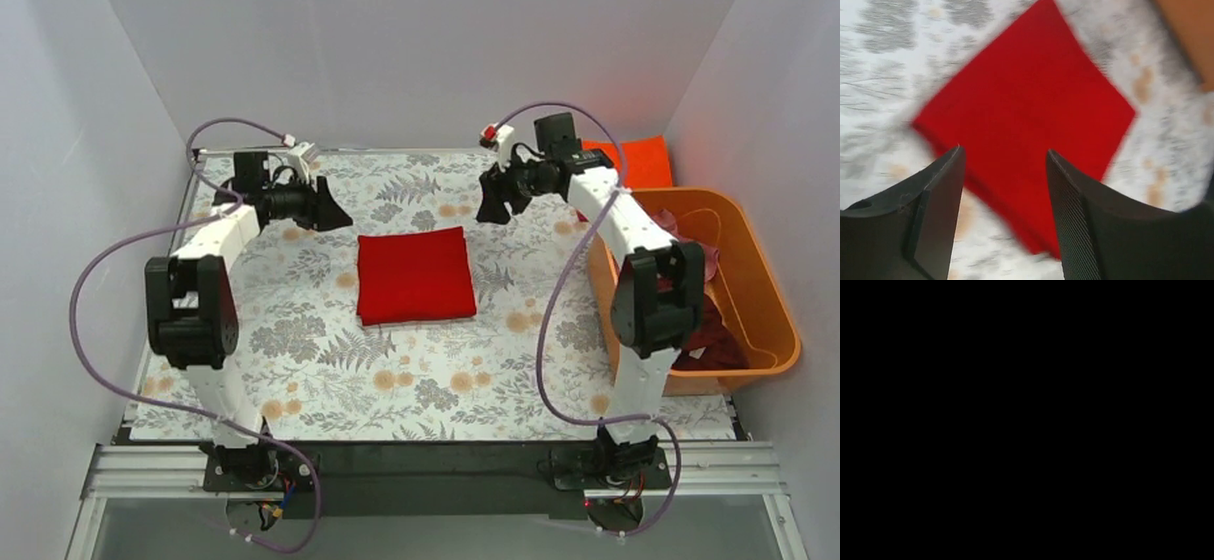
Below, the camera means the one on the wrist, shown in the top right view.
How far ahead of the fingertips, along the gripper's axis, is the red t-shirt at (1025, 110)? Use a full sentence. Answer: The red t-shirt at (1025, 110) lies ahead of the gripper tips, along the gripper axis, by 132 mm.
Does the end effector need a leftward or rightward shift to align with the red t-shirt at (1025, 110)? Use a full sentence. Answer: From the hand's current position, the red t-shirt at (1025, 110) is to the right.
